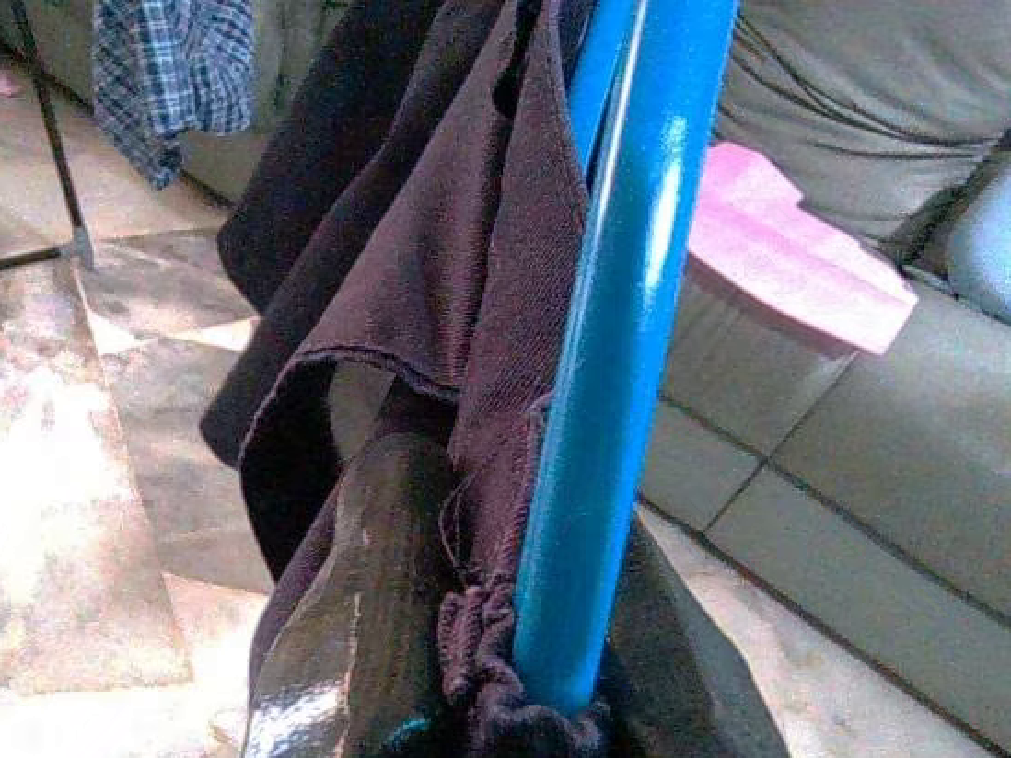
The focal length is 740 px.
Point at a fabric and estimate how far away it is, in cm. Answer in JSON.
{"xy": [172, 59], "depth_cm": 74.2}
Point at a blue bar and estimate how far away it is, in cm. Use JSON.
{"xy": [654, 137], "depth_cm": 5.6}
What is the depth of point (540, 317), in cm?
8.1
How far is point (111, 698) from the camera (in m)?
0.747
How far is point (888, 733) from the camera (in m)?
0.985
